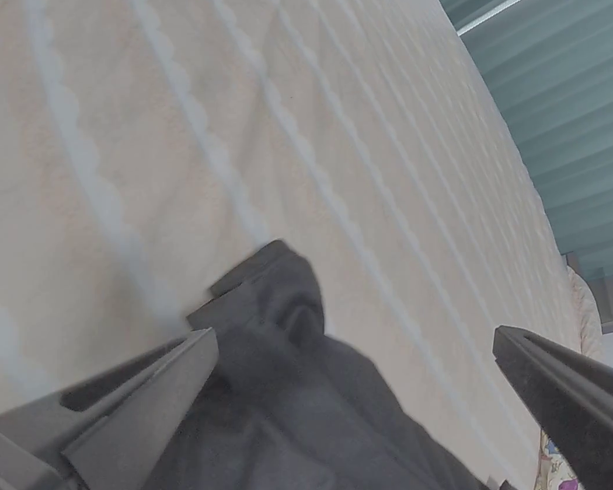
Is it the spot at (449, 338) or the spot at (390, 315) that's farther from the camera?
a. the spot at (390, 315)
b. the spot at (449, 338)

b

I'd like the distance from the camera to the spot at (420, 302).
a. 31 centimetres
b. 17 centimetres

a

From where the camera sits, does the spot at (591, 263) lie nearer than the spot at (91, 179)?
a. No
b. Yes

a

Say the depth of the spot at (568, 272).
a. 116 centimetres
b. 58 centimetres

a

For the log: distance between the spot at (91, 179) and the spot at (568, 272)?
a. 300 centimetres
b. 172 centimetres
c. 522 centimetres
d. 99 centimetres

b

